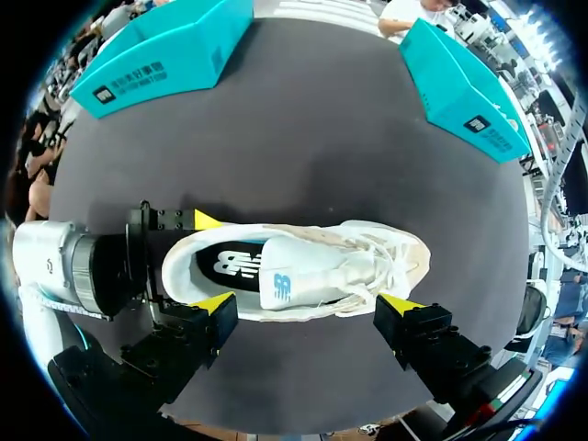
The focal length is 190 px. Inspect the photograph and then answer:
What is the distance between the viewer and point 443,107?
0.244 meters

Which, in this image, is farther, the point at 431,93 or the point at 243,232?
the point at 431,93

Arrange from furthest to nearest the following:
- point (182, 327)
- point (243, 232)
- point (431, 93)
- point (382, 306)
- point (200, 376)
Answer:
point (431, 93), point (200, 376), point (243, 232), point (382, 306), point (182, 327)

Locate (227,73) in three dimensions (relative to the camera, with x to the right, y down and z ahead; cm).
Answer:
(-14.5, -27.9, 24.8)

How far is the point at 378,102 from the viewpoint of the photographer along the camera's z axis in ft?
0.928

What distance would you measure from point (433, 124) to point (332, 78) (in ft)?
0.742

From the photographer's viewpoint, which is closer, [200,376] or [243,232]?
[243,232]

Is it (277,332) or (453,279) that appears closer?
(277,332)

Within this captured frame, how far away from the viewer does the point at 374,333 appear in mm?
246

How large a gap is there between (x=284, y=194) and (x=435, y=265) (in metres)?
0.268

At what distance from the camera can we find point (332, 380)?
0.230 metres

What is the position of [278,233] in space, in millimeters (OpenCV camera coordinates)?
(-21, 6, 143)

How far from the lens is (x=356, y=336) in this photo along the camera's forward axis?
0.242 meters

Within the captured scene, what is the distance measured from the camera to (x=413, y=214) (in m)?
0.271

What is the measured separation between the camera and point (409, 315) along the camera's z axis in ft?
0.243

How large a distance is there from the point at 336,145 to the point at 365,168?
5.3cm

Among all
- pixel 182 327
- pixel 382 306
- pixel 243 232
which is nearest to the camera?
pixel 182 327

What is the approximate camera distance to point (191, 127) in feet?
0.763

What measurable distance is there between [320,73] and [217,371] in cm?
52.6

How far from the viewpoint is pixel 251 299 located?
17.5 centimetres

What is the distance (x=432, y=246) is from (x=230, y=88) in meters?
0.430

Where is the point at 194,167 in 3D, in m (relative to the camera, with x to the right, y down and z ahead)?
(-0.158, -0.082, 0.230)

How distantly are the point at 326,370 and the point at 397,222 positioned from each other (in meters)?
0.248
